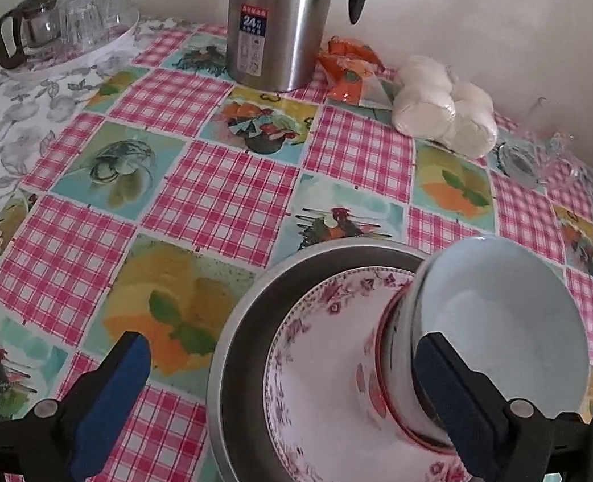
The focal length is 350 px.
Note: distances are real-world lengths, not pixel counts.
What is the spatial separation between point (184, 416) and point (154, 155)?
0.257 m

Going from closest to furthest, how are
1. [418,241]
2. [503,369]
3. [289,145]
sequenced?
1. [503,369]
2. [418,241]
3. [289,145]

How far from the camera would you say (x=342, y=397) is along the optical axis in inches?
8.39

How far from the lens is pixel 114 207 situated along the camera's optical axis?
11.72 inches

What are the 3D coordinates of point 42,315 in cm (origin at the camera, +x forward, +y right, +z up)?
(23.2, -21.2, -6.3)

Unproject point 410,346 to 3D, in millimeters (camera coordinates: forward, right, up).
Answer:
(141, 50, -46)

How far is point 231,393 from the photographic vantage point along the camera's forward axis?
0.179 m

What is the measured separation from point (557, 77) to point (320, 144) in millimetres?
487

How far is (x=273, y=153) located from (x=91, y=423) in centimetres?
33.2

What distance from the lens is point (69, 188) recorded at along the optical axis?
299mm

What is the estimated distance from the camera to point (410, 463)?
196 mm

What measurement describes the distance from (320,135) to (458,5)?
1.131ft

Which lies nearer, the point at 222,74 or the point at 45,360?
the point at 45,360

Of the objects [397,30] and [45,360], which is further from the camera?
[397,30]

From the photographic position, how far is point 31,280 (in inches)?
9.62

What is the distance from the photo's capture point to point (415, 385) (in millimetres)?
137

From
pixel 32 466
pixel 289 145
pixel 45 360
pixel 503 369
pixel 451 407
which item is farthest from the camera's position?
pixel 289 145

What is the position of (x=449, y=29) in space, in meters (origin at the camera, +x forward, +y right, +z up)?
(0.459, 0.257, 0.346)

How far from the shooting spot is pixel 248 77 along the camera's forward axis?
0.412 metres

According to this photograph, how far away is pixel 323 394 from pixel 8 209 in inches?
13.79

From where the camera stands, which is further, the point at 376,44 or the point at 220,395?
the point at 376,44

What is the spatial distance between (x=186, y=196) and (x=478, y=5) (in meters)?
0.525

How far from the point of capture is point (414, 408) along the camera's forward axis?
0.464 ft
